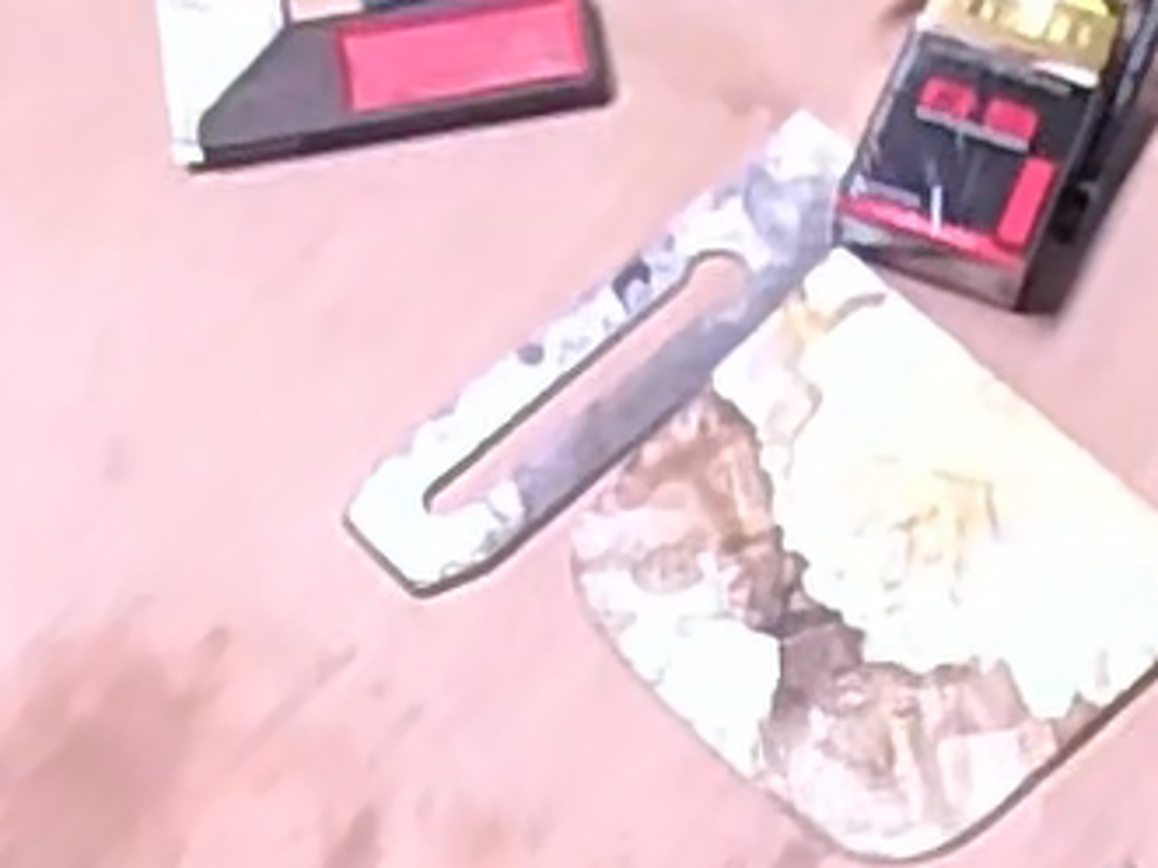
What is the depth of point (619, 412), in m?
0.64
